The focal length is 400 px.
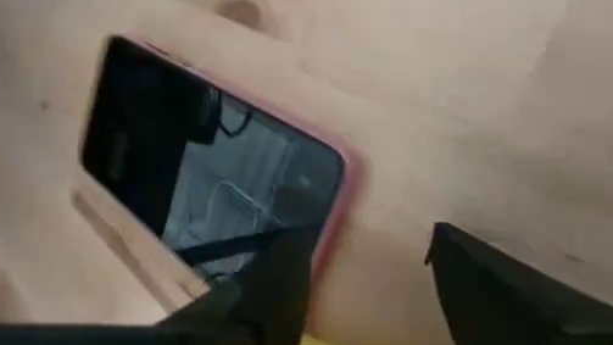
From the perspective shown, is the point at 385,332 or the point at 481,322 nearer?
the point at 481,322

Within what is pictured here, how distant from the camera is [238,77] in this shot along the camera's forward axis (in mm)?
157

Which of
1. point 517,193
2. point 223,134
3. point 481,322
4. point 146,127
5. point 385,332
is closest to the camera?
point 481,322

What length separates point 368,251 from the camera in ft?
0.40

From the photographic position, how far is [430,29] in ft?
0.36

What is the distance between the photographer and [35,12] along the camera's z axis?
269 mm

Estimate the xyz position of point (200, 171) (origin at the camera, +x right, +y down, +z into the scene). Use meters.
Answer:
(-0.044, -0.001, 0.169)

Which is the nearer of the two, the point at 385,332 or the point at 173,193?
the point at 385,332

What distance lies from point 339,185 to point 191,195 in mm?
74

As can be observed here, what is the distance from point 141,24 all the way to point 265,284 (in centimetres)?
17.2

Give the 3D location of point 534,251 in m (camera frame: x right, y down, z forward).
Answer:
(0.057, 0.020, 0.095)

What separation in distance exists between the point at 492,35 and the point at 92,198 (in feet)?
0.70

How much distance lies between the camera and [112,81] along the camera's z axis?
211mm

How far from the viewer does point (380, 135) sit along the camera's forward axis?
12.0 cm

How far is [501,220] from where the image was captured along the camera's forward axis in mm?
100

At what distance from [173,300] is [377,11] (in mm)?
148

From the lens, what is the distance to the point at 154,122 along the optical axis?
0.19 m

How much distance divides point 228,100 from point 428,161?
0.09 meters

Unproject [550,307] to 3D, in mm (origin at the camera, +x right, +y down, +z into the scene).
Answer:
(38, 21, 59)

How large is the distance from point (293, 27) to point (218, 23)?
0.04m

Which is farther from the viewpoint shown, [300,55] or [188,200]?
[188,200]

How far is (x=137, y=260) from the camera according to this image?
19.9 cm

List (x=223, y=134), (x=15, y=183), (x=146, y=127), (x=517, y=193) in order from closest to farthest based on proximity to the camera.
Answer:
1. (x=517, y=193)
2. (x=223, y=134)
3. (x=146, y=127)
4. (x=15, y=183)
